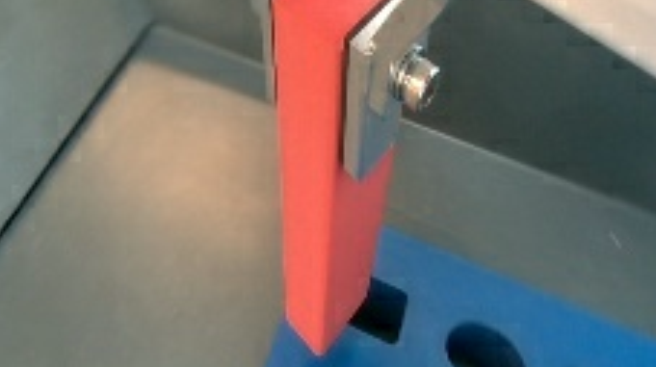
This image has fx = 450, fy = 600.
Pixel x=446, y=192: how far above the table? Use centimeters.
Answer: Its height is 0.0 centimeters.
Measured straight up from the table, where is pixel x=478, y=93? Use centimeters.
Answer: Its height is 3.5 centimeters.
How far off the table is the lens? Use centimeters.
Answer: The camera is at 30.9 centimeters.
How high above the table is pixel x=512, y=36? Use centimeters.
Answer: It's 7.6 centimeters up.
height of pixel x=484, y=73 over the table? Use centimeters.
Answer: Its height is 4.9 centimeters.
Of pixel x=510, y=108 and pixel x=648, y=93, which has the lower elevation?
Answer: It's pixel x=510, y=108.
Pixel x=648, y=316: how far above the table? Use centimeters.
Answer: It's 0.0 centimeters up.
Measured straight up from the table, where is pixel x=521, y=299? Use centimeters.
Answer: It's 5.0 centimeters up.
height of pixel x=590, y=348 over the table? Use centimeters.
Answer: It's 5.0 centimeters up.
